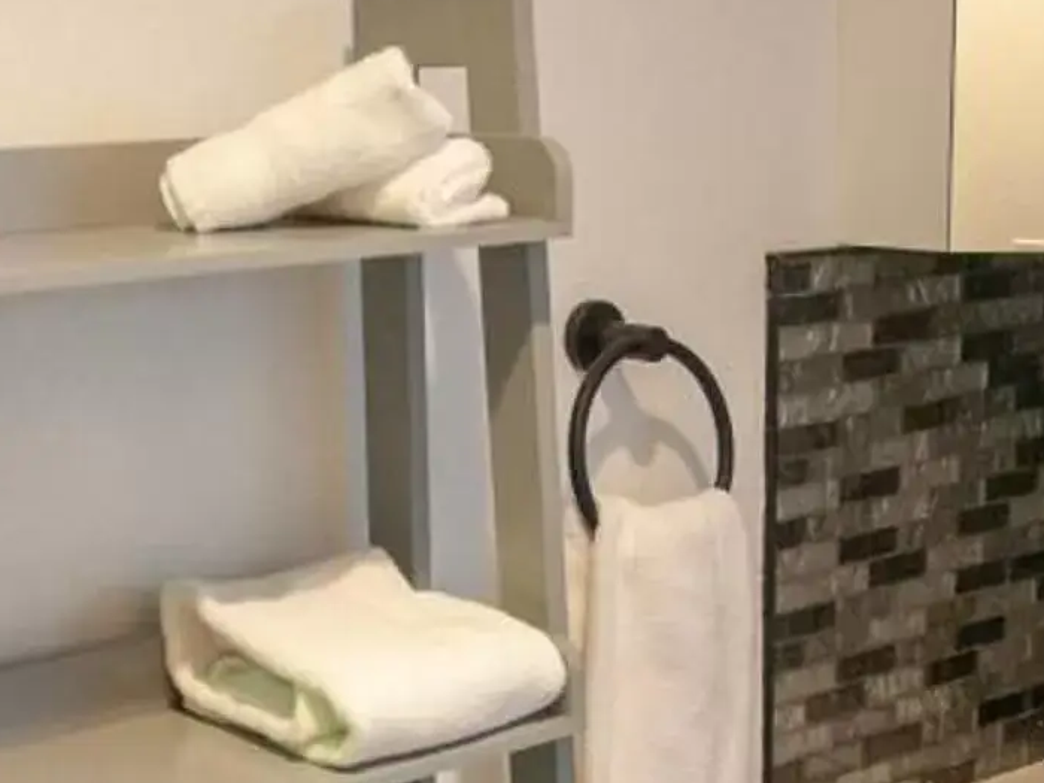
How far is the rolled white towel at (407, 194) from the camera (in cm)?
130.1
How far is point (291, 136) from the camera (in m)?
1.247
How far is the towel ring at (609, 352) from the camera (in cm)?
164.3
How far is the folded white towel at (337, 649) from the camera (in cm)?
132.0
